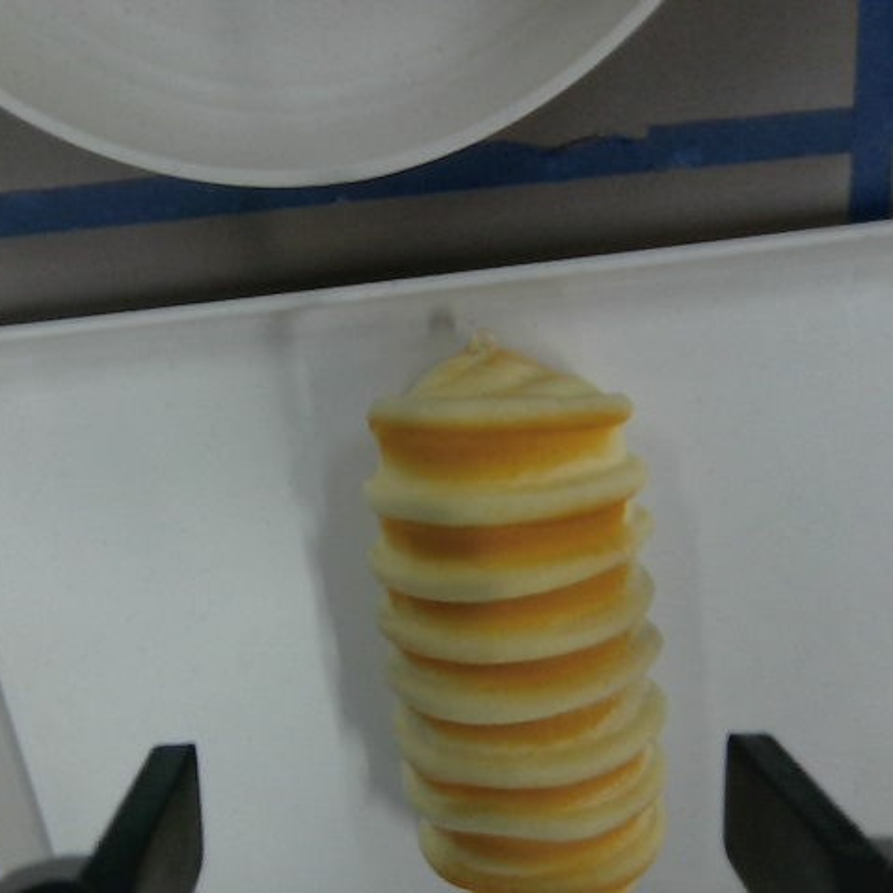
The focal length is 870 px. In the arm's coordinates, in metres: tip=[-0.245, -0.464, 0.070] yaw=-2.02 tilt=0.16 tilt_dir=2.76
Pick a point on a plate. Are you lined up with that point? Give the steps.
Plate: at (216, 92)
Going straight down, the gripper lands at: (443, 664)
Error right in the image ≈ -0.046 m
Error up in the image ≈ 0.122 m
Image right, in the arm's axes = (cos(yaw), sin(yaw)) = (cos(-2.02), sin(-2.02)) = (-0.434, -0.901)
Image up, in the arm's axes = (-sin(yaw), cos(yaw)) = (0.901, -0.434)
Move = error right × image right + error up × image up = -0.046 × (-0.434, -0.901) + 0.122 × (0.901, -0.434) = (0.130, -0.012) m
Target = tip + move = (-0.245, -0.464) + (0.130, -0.012) = (-0.115, -0.476) m
Length of the move = √(0.130² + (-0.012)²) = 0.131 m
Lined up (within 0.02 m)? 0.131 ≥ 0.02, so no
